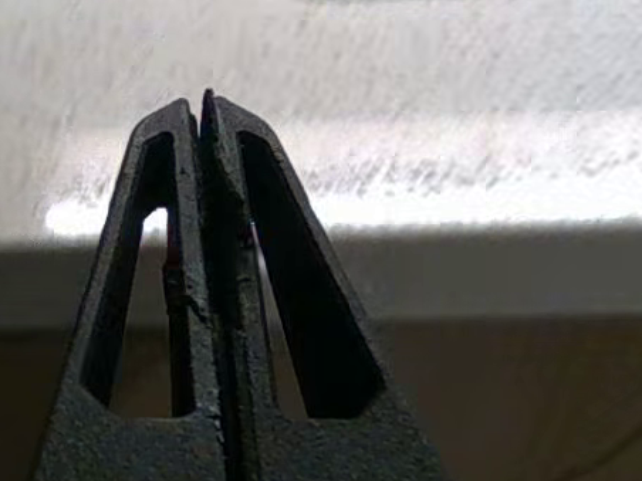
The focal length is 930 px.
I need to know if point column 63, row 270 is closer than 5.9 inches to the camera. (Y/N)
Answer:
N
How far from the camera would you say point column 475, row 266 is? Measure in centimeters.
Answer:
around 28.6 centimeters
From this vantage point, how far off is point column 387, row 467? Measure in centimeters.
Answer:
around 8.4 centimeters
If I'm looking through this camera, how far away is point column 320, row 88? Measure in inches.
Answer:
around 12.5 inches
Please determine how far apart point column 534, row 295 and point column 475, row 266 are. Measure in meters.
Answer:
around 0.024 meters
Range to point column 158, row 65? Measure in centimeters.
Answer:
around 32.3 centimeters
